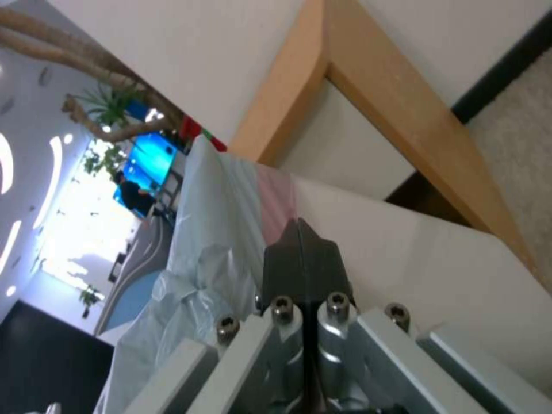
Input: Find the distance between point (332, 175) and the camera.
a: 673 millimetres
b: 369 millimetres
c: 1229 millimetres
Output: b
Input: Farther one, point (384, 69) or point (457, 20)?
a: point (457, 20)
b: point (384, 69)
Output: a
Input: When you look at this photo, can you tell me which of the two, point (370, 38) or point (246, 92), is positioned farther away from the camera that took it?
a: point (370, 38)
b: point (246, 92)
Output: b
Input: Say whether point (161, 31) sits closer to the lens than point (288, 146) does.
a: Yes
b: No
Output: b
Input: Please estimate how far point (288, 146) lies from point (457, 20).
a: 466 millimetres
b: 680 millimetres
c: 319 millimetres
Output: a
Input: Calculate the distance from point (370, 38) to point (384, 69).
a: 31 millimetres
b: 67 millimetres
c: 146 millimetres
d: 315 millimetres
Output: b
